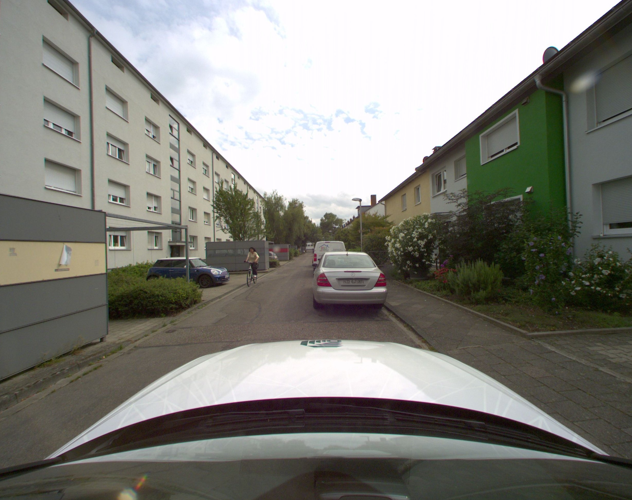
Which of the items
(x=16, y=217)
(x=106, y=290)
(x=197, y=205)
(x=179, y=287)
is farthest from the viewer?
(x=197, y=205)

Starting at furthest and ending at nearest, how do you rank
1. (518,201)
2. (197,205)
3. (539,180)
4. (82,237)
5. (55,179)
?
1. (197,205)
2. (55,179)
3. (518,201)
4. (539,180)
5. (82,237)

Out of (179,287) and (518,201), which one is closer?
(179,287)

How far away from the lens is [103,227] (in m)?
4.48

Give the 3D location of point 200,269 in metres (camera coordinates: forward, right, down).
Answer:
(11.58, -5.29, 0.90)

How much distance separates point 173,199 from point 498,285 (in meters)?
23.6

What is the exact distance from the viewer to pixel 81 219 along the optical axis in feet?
13.3

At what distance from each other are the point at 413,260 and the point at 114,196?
17686 mm

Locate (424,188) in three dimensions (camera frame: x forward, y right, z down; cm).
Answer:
(1555, 683, -380)

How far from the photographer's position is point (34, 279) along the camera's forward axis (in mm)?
3380

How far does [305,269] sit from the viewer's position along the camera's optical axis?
18.6m

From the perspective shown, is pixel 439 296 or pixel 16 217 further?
pixel 439 296

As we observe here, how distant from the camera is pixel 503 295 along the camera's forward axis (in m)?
5.91

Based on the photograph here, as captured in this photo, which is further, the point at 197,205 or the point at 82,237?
the point at 197,205

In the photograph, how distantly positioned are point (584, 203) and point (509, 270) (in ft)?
8.32

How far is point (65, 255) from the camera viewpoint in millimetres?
3786

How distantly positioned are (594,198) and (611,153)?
1061mm

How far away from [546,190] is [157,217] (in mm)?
22507

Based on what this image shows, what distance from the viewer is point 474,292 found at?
5871 millimetres

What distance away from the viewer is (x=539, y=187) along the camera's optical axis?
7057mm

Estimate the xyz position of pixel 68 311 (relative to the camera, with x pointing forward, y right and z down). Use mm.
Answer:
(3843, -3749, 921)

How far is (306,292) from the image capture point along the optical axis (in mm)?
8765

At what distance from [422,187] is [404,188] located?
3327 millimetres
